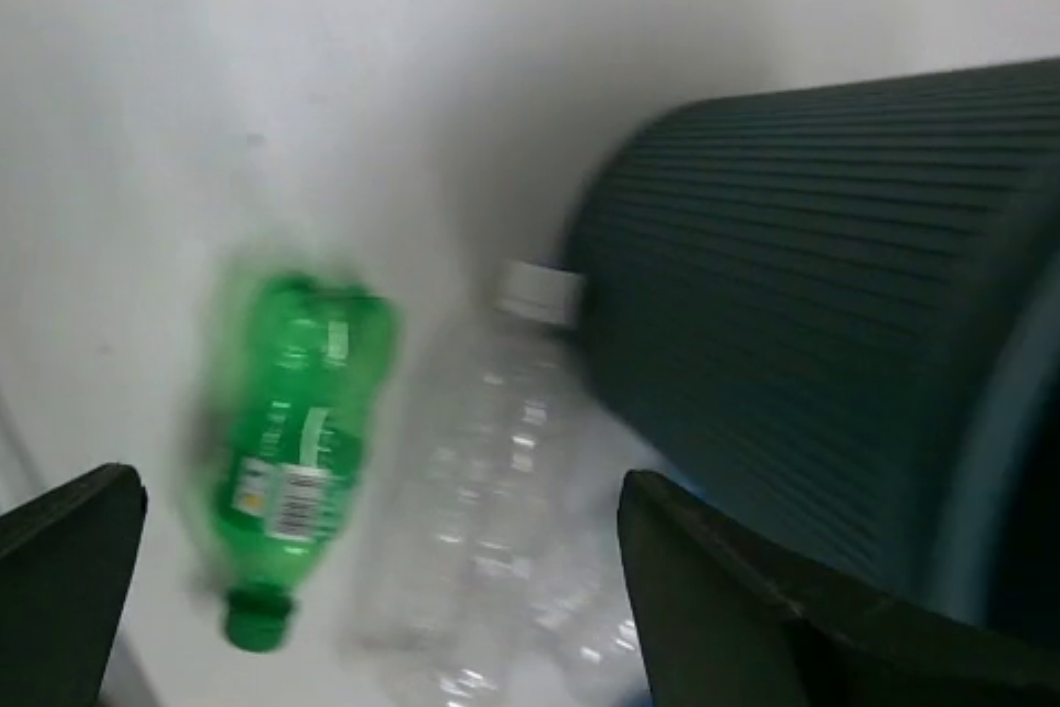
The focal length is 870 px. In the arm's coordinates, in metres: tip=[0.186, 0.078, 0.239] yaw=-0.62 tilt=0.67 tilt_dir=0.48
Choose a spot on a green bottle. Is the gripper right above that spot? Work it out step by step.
Green bottle: at (322, 338)
Going straight down, the gripper lands at: (210, 273)
Offset right in the picture ≈ 0.034 m
Offset up in the picture ≈ -0.019 m
Picture right, in the arm's axes = (cos(yaw), sin(yaw)) = (cos(-0.62), sin(-0.62)) = (0.814, -0.581)
Picture up, in the arm's axes = (-sin(yaw), cos(yaw)) = (0.581, 0.814)
Move = offset right · picture right + offset up · picture up = 0.034 · (0.814, -0.581) + (-0.019) · (0.581, 0.814) = (0.017, -0.035) m
Goal = tip + move = (0.186, 0.078) + (0.017, -0.035) = (0.203, 0.043) m
Distance to move = √(0.017² + (-0.035)²) = 0.039 m
Lined up (within 0.02 m)? 0.039 ≥ 0.02, so no
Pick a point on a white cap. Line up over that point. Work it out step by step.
White cap: at (543, 294)
Going straight down, the gripper lands at: (210, 273)
Offset right in the picture ≈ 0.134 m
Offset up in the picture ≈ -0.010 m
Picture right, in the arm's axes = (cos(yaw), sin(yaw)) = (cos(-0.62), sin(-0.62)) = (0.814, -0.581)
Picture up, in the arm's axes = (-sin(yaw), cos(yaw)) = (0.581, 0.814)
Move = offset right · picture right + offset up · picture up = 0.134 · (0.814, -0.581) + (-0.010) · (0.581, 0.814) = (0.103, -0.086) m
Goal = tip + move = (0.186, 0.078) + (0.103, -0.086) = (0.289, -0.008) m
Distance to move = √(0.103² + (-0.086)²) = 0.134 m
Lined up to begin with (within 0.02 m)? 0.134 ≥ 0.02, so no
